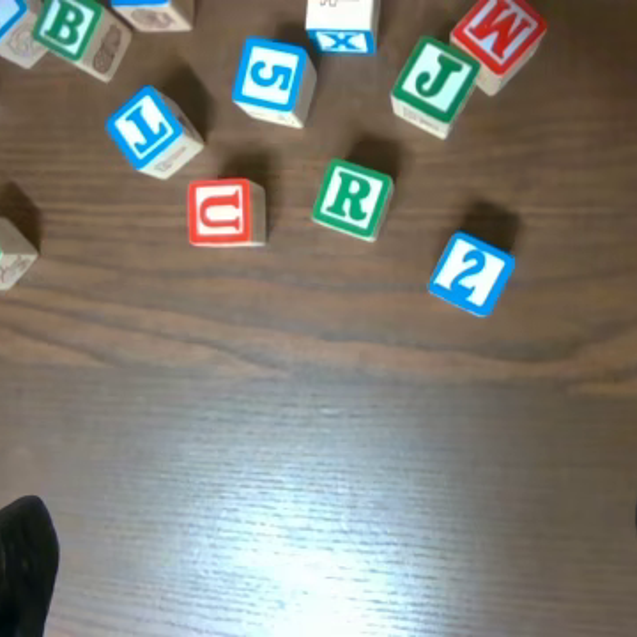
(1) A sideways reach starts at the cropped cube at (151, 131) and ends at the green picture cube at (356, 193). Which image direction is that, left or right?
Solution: right
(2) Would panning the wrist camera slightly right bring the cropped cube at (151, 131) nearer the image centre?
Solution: no
